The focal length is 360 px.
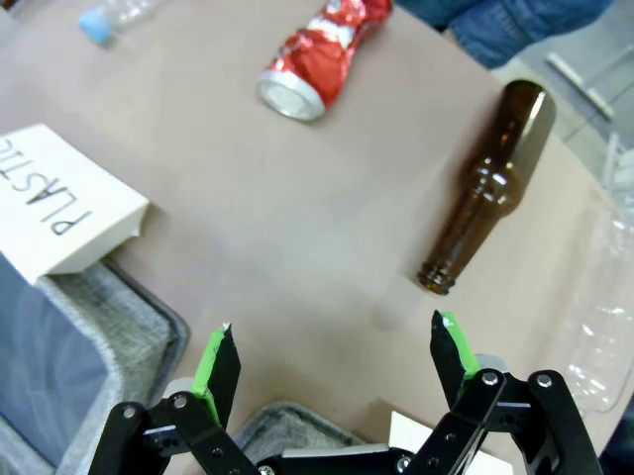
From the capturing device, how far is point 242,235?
214mm

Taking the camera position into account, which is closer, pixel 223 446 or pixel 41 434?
pixel 223 446

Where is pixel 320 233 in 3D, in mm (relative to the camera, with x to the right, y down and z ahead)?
(6, -8, 212)

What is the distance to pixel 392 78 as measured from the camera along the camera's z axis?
229mm

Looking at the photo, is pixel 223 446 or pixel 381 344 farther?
pixel 381 344

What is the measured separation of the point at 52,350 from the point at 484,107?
356mm

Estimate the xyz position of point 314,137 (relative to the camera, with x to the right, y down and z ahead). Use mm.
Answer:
(3, -70, 223)

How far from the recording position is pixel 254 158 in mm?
221

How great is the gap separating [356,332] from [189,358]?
10.2cm

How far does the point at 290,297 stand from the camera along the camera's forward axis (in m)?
0.21

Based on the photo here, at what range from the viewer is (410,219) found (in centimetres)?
21.4

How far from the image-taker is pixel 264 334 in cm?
20.5

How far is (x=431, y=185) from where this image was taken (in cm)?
21.7

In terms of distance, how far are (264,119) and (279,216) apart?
6.7 centimetres

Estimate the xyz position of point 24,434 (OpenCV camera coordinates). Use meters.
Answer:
(-0.239, 0.158, 0.201)

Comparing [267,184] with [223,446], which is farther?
[267,184]

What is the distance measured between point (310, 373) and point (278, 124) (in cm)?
15.6

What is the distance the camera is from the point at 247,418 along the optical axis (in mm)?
201

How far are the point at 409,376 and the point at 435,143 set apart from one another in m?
0.15

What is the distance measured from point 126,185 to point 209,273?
9.0 cm

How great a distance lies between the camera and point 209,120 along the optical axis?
22.6cm
